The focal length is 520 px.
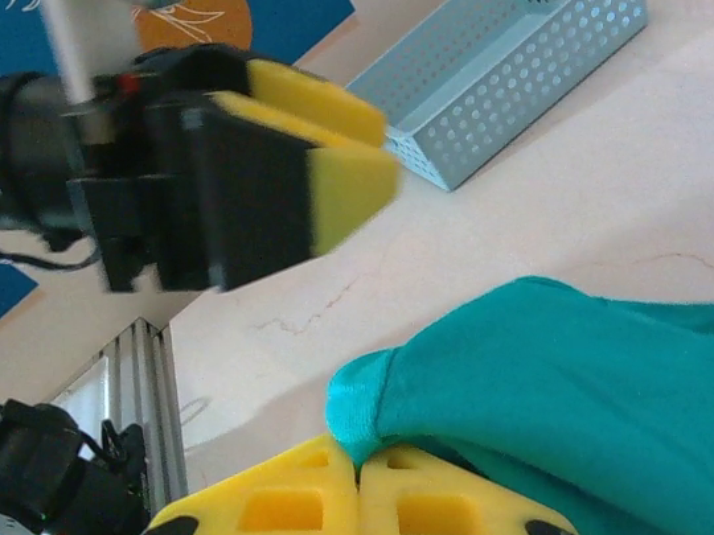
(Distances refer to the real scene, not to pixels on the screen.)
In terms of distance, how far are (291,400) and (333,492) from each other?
392mm

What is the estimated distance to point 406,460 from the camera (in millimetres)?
80

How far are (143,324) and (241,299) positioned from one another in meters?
0.20

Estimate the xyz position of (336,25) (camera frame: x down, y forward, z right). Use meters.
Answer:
(-0.308, 0.662, -0.026)

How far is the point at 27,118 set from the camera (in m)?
0.17

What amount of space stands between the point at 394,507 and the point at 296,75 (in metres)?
0.20

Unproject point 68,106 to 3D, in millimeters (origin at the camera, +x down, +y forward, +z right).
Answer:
(-54, 174, -97)

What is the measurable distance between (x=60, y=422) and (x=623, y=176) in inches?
19.44

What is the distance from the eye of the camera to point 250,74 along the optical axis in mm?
211

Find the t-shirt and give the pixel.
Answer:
[595, 394]

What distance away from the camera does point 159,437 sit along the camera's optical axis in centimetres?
52.9

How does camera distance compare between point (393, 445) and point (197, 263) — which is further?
point (197, 263)

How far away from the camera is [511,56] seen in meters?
0.47

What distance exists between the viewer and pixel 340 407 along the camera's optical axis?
0.292 feet

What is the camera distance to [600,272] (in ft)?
1.19

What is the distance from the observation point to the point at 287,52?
2.142 feet

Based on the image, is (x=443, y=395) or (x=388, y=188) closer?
(x=443, y=395)

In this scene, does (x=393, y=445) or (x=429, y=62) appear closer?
(x=393, y=445)
